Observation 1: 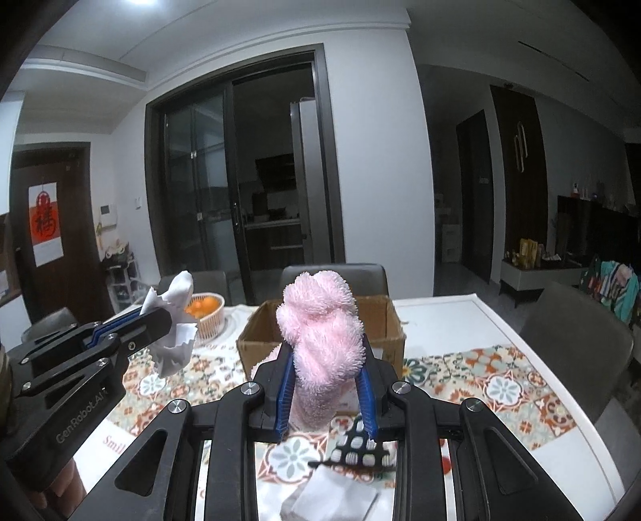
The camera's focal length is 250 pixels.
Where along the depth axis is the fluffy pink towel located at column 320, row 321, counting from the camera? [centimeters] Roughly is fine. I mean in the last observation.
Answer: around 10 cm
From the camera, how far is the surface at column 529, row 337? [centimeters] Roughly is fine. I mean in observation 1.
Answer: around 46 cm
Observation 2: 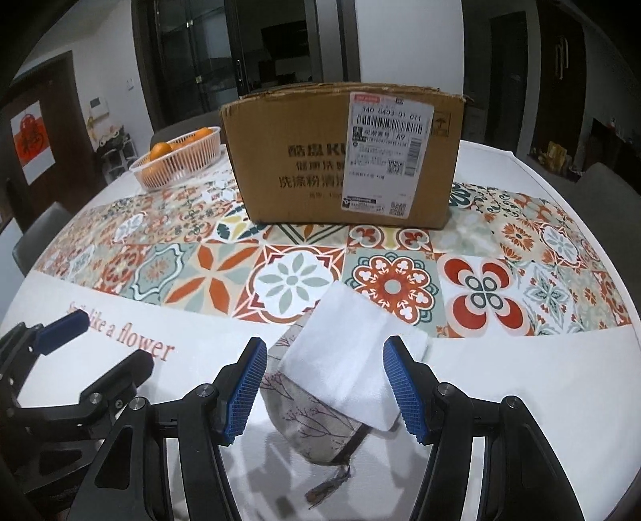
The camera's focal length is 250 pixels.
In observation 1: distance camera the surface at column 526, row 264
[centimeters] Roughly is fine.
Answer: around 178 cm
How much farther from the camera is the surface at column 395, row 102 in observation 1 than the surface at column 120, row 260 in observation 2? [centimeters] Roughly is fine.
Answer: 92 cm
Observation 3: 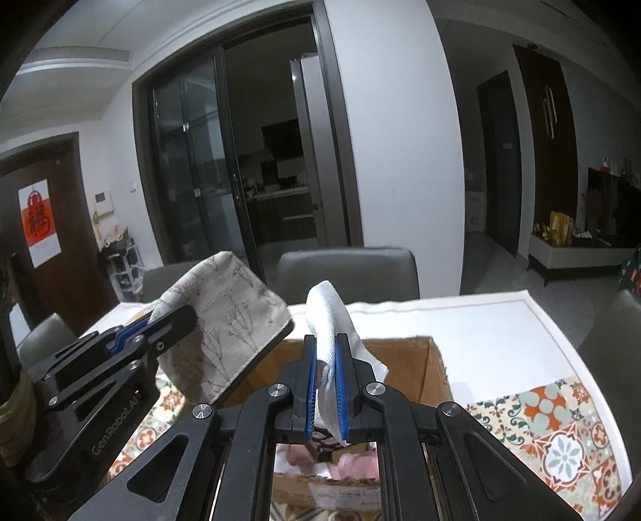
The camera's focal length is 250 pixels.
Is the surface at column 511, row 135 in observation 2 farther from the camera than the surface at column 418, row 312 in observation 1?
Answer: yes
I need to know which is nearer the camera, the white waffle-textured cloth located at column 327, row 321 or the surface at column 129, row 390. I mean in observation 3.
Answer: the surface at column 129, row 390
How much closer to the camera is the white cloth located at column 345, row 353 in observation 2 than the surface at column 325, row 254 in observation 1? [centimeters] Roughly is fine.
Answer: 156 cm
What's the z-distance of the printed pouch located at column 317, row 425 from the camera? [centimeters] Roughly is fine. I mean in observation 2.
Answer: around 13 cm
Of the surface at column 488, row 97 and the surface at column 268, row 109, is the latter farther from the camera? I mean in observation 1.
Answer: yes
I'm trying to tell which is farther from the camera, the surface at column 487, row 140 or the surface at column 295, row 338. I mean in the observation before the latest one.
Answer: the surface at column 487, row 140
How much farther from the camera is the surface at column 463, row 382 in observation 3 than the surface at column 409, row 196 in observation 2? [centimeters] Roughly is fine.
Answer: 9 cm
